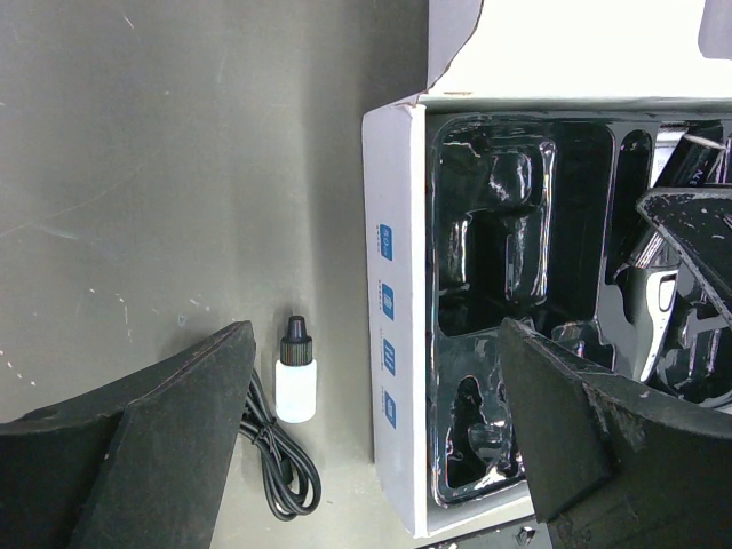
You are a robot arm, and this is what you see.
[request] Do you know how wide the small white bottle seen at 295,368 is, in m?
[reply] Looks like 0.020 m.
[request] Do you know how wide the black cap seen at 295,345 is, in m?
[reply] Looks like 0.015 m.
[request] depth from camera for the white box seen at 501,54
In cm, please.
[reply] I'd say 17.0 cm.
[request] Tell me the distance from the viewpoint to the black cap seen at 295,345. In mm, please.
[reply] Depth: 220 mm.
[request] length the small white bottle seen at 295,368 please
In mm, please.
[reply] Approximately 56 mm.
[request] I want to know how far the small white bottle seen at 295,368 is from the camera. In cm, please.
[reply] 22.2 cm or so.
